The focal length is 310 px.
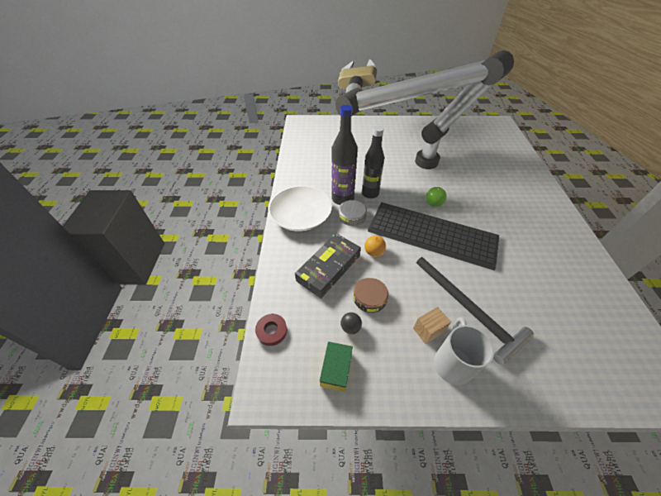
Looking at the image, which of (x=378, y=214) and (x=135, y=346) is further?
(x=135, y=346)

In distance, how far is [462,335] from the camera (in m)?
0.643

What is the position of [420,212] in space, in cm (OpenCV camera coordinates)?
(27.6, -10.8, 95.4)

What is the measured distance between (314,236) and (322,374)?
1.331 feet

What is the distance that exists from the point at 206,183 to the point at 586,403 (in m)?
2.488

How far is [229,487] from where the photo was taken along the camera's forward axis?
4.056ft

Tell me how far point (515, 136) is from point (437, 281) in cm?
84.6

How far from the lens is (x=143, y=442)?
1.333 metres

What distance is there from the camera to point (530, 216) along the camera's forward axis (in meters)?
0.964

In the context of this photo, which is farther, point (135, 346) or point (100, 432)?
point (135, 346)

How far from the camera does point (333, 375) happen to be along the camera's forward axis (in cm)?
62.4

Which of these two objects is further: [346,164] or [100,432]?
[100,432]

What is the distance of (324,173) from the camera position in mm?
1102

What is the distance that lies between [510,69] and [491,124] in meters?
0.544

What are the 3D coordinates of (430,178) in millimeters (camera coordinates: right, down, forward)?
(350, -240, 1080)

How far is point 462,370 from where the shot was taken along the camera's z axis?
23.14 inches

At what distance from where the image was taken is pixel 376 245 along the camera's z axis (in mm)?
823
